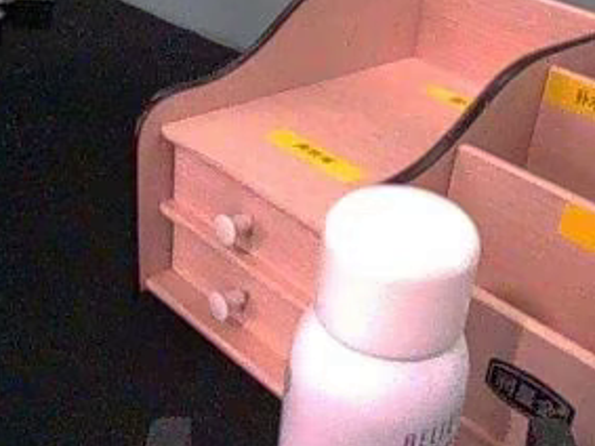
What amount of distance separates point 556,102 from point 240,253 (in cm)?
14.6

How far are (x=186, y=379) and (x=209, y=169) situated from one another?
0.284 feet

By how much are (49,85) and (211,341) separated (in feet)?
0.969

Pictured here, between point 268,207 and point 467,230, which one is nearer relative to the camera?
point 467,230

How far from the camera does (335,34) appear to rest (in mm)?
404

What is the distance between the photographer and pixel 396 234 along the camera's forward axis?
0.175 meters

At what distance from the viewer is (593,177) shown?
34.2 centimetres

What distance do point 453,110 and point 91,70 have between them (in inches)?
12.33

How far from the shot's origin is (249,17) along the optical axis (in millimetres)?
658

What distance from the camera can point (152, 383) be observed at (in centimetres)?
33.9

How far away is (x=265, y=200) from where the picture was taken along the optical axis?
32.2 cm

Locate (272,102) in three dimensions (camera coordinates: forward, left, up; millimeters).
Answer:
(384, 12, 56)

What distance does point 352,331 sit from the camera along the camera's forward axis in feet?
0.584

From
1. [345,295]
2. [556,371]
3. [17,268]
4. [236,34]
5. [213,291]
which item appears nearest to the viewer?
[345,295]

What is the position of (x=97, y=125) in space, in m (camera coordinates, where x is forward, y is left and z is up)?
(0.534, 0.128, 0.063)

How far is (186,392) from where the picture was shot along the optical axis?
33.7 cm

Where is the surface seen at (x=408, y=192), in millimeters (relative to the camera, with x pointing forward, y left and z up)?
(189, -25, 7)

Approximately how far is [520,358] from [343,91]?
0.628ft

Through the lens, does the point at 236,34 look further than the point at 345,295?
Yes

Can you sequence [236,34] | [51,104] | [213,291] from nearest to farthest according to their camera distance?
[213,291], [51,104], [236,34]

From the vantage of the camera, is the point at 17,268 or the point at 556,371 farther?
the point at 17,268

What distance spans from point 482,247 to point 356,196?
0.146 m

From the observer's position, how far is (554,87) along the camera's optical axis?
1.123 feet
